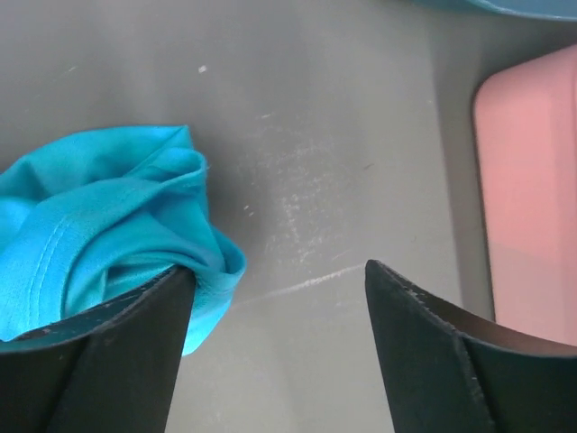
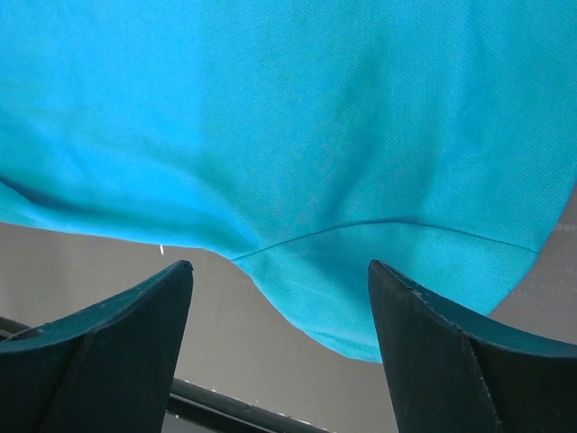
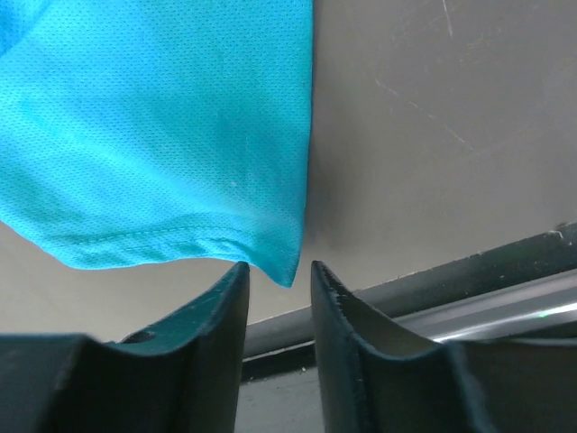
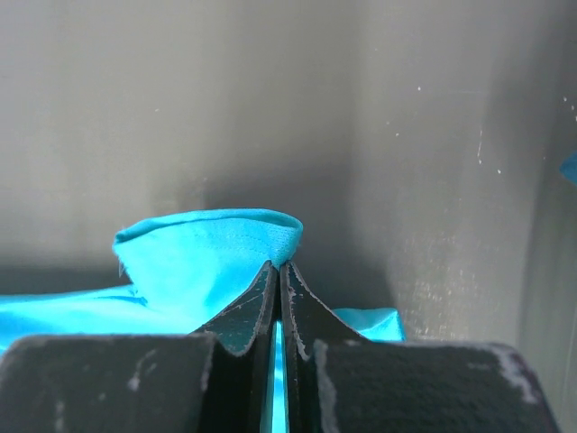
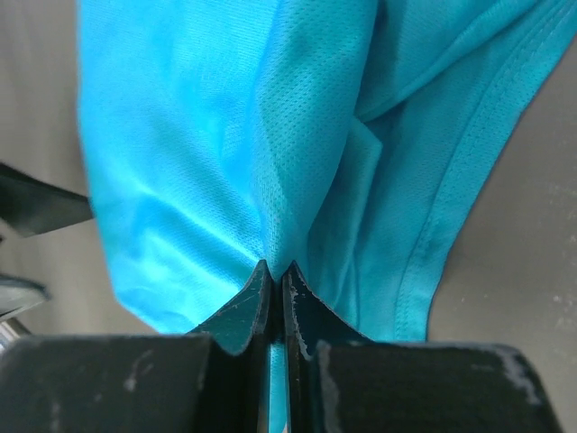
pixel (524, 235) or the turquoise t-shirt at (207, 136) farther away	The turquoise t-shirt at (207, 136)
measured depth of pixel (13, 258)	18 inches
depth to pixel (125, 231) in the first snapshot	6 inches
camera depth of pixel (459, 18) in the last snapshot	4 inches
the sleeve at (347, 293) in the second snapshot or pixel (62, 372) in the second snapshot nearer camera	Pixel (62, 372) in the second snapshot
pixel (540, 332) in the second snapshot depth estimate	8 inches
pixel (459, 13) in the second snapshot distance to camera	7 inches
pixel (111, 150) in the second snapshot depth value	10 inches
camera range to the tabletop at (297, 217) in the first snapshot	9 inches
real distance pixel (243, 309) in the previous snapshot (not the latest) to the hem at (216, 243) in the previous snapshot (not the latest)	3 inches
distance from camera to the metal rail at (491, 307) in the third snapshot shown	7 inches
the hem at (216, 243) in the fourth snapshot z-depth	6 inches
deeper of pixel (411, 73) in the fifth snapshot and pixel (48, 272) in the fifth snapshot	Pixel (48, 272) in the fifth snapshot
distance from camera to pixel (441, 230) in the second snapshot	8 inches
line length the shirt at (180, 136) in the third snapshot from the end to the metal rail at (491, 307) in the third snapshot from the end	6 inches
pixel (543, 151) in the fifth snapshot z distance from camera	5 inches
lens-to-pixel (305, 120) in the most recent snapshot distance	5 inches
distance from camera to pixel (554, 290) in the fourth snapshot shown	8 inches
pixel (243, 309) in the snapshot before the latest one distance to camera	4 inches
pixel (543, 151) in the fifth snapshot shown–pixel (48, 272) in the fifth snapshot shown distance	18 inches
